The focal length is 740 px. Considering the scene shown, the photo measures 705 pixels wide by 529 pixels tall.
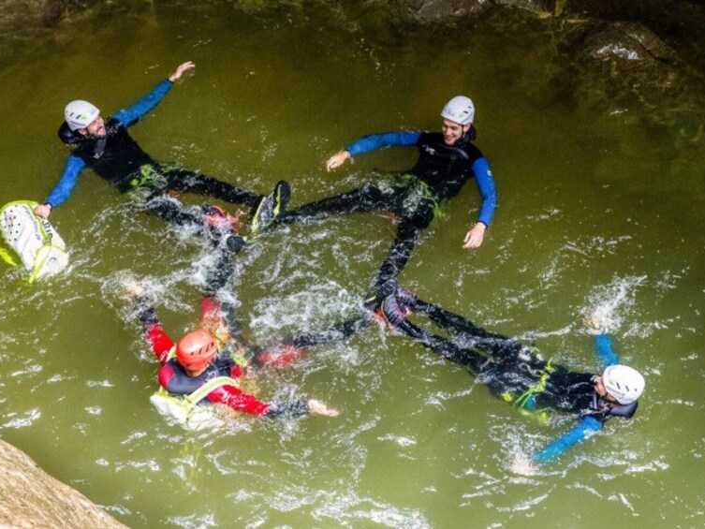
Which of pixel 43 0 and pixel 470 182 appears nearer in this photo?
pixel 470 182

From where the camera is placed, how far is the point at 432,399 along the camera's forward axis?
6.83 meters

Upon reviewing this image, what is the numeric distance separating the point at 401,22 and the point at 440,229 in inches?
159

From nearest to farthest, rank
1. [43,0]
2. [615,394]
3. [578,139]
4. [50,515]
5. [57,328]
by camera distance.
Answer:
[50,515] < [615,394] < [57,328] < [578,139] < [43,0]

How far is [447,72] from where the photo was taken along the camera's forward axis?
9.94m

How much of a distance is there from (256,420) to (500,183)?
155 inches

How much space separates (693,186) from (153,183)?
20.2ft

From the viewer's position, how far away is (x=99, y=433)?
657cm

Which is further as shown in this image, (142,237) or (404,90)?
(404,90)

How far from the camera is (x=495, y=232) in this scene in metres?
8.04

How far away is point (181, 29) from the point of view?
34.4 ft

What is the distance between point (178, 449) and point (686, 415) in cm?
457

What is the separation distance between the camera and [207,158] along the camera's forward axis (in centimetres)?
878

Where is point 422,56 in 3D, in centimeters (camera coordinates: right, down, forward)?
(96, -283, 1016)

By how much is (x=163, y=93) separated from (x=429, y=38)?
4006mm

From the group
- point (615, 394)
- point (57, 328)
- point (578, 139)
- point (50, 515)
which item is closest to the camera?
point (50, 515)

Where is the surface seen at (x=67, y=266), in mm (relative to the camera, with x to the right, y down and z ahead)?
(-2936, 19, 7669)

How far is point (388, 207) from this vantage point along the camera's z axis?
7.93 metres

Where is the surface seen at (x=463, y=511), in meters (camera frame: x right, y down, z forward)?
(0.93, 2.06, 6.23)

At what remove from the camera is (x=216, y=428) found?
658 cm

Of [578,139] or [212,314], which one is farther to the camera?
[578,139]

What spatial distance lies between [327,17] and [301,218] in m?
4.12

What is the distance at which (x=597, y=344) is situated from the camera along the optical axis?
275 inches
